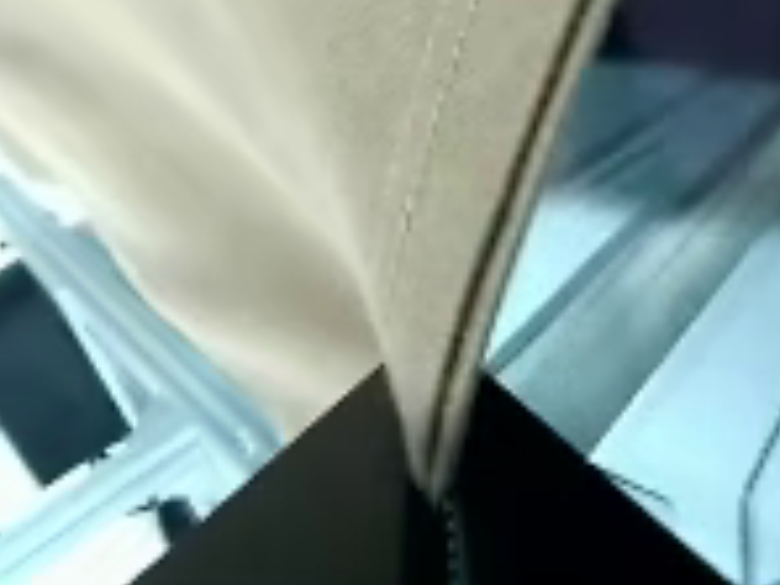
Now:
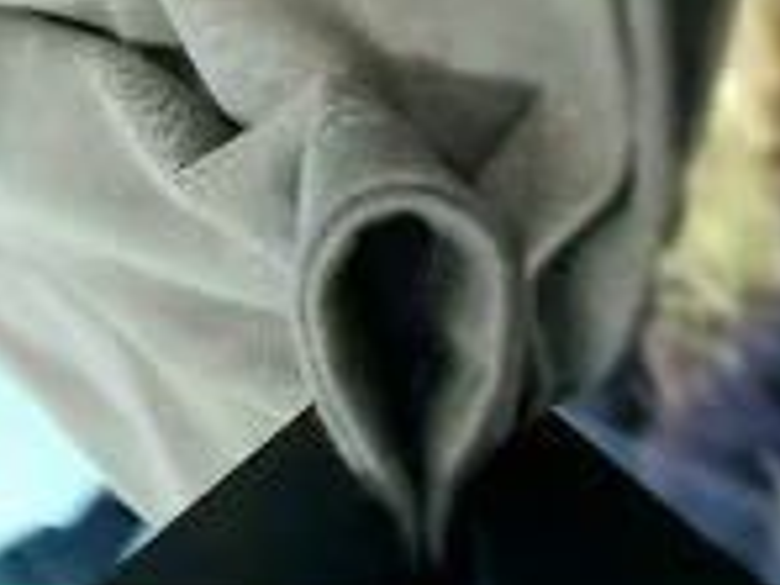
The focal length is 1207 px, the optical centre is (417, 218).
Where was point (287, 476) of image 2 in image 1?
on the gripper
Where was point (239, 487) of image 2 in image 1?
on the gripper
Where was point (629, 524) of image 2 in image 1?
on the gripper
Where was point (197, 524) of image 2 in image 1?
on the gripper
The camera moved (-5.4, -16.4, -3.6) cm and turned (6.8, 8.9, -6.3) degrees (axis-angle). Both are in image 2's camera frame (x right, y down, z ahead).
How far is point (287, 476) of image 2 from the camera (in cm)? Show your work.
In image 1: it moves with the camera, so can't triangulate
Depth ≈ 14.4 cm
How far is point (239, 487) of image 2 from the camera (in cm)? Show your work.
In image 1: it moves with the camera, so can't triangulate
Depth ≈ 14.2 cm
